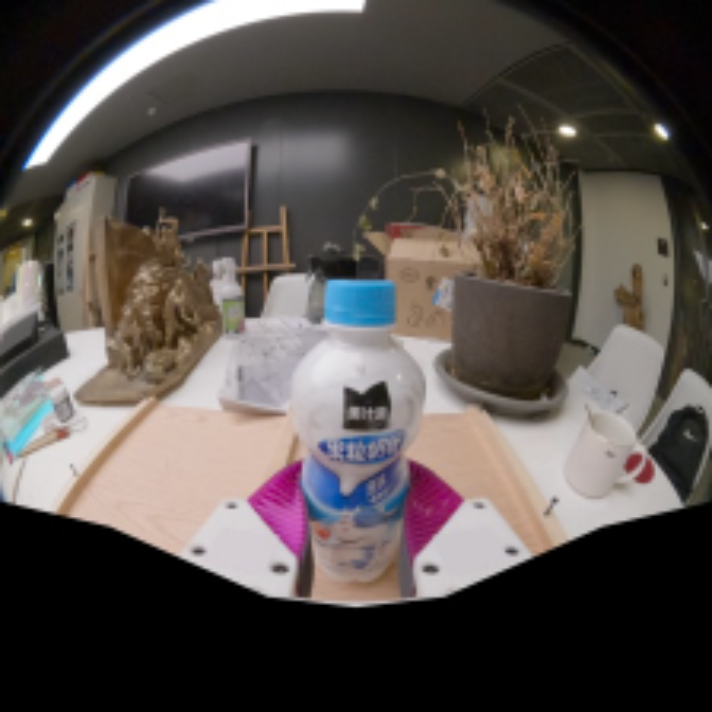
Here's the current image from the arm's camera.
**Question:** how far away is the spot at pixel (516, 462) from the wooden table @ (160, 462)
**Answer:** The distance is about 17.4 inches.

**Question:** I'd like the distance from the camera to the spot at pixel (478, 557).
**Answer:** 2.4 inches or so.

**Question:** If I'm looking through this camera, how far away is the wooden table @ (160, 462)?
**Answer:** Approximately 10.6 inches.

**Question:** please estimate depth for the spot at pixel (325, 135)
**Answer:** 74.9 inches or so.

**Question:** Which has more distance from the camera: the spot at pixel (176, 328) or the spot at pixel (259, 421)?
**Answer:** That's the spot at pixel (176, 328).

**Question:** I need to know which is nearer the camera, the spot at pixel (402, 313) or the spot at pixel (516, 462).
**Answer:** The spot at pixel (516, 462) is closest.

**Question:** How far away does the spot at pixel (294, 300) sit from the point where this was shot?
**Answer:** Roughly 69.8 inches.

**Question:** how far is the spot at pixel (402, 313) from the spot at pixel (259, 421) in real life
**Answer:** My estimate is 19.7 inches.

